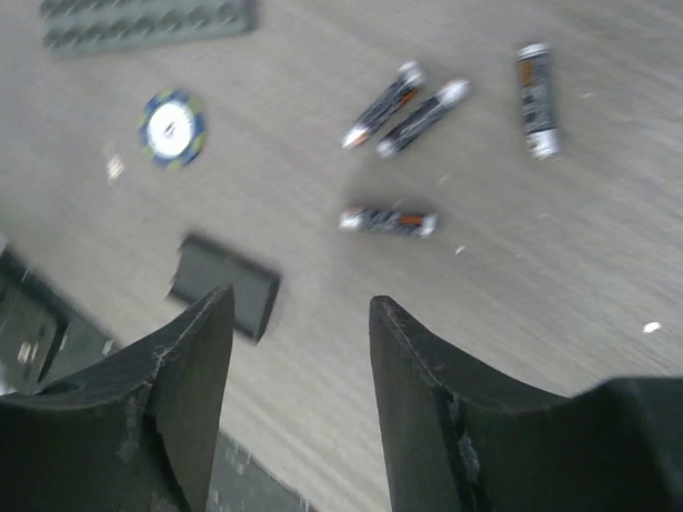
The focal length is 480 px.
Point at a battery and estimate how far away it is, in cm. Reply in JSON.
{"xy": [533, 57], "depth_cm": 18.1}
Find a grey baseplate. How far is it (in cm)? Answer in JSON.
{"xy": [104, 14], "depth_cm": 24.6}
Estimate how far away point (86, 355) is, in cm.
31.7
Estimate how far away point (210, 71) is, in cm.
24.1
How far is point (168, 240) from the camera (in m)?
0.273
